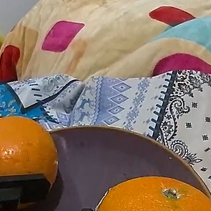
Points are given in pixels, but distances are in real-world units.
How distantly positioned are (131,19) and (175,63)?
7.60 inches

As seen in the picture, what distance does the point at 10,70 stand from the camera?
24.95 inches

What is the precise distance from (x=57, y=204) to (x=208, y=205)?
10.8cm

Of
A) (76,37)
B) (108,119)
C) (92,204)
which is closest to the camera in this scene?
(92,204)

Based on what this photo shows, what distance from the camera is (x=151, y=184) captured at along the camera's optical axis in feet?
0.328

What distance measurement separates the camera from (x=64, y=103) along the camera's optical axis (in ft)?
1.284

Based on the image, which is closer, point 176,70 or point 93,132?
point 93,132

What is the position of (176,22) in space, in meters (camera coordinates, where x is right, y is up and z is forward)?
(0.131, 0.168, 0.452)

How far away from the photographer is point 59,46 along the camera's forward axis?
48.7 centimetres

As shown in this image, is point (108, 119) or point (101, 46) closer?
point (108, 119)

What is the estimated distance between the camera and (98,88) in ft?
1.160

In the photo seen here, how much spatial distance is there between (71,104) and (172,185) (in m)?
0.303

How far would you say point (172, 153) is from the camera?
0.161 metres

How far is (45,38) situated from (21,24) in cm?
16.8

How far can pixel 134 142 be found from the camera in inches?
7.05

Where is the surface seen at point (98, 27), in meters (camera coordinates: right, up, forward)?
(-0.019, 0.155, 0.472)

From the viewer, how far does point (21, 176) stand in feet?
0.414
